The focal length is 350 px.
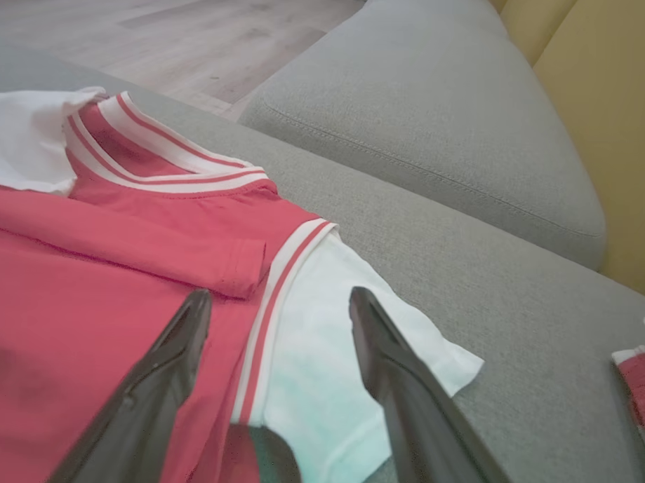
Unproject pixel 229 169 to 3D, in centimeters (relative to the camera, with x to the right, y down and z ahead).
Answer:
(-7.0, -5.4, 25.7)

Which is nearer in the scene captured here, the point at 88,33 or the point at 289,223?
the point at 289,223

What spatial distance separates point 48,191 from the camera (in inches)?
7.03

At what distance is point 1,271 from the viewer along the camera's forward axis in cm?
13.2

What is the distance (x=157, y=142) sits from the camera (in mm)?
244

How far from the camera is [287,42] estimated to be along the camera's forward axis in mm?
1784

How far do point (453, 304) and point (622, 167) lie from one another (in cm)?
56.3

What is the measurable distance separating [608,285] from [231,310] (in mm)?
367

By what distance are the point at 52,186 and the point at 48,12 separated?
70.63 inches

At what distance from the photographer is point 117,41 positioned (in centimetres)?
130.5

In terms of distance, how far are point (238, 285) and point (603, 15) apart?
1.231 metres

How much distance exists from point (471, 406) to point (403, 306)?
0.211 ft

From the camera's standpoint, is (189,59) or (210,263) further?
(189,59)

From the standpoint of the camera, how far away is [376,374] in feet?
0.269

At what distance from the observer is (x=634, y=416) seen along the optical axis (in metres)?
0.220

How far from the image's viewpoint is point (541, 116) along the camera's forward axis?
2.285 ft

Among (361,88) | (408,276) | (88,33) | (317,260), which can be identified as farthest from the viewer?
(88,33)

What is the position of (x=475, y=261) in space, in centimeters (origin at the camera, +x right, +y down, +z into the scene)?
(12.0, 1.6, 29.1)

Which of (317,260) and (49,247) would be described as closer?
(49,247)

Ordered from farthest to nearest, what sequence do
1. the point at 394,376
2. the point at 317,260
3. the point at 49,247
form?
the point at 317,260 → the point at 49,247 → the point at 394,376

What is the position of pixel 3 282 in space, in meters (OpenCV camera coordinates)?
(-0.136, 0.017, 0.128)

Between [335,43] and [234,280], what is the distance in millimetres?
682

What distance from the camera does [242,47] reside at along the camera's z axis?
1.588m
